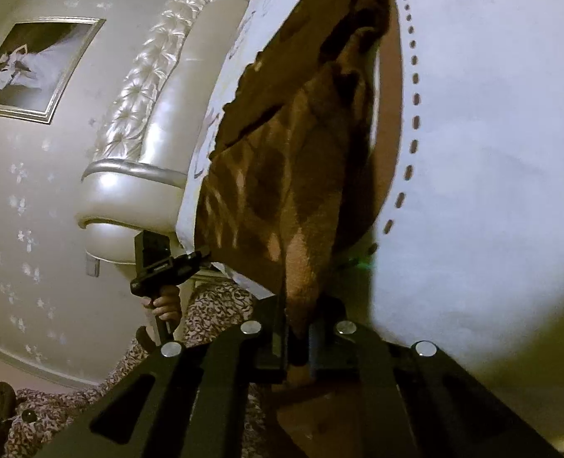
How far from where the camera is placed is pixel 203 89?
1.08m

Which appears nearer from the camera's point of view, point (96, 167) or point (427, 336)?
point (427, 336)

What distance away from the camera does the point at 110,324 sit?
1251 mm

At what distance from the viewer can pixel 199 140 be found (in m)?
0.98

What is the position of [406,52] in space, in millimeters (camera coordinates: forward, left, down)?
(91, -58, -84)

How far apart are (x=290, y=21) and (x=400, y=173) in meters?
0.26

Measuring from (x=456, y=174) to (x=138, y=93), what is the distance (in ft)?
4.64

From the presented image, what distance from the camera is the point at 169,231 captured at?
107.1 centimetres

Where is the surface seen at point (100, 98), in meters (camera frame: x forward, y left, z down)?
(1.147, 1.149, -0.777)

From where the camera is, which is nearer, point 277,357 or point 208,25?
point 277,357

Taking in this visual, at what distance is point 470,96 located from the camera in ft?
0.20

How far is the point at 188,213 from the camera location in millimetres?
803

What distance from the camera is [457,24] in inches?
2.46

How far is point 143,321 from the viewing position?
4.380 ft

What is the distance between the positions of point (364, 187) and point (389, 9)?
11.6 centimetres

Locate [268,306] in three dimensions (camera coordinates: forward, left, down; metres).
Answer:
(0.096, 0.006, 0.030)

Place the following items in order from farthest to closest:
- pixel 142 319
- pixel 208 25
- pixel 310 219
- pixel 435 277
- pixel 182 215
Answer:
pixel 142 319
pixel 208 25
pixel 182 215
pixel 310 219
pixel 435 277

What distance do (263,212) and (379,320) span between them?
0.382ft

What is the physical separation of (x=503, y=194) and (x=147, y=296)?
1.578ft

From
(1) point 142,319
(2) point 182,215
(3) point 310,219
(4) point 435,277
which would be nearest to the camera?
(4) point 435,277

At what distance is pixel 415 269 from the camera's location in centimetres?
8.1

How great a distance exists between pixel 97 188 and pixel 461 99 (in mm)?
1287

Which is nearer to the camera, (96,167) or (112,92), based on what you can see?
(96,167)
